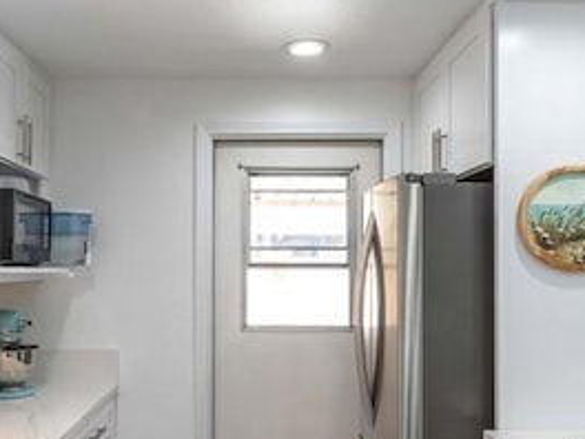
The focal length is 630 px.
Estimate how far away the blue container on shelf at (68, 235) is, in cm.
281.2
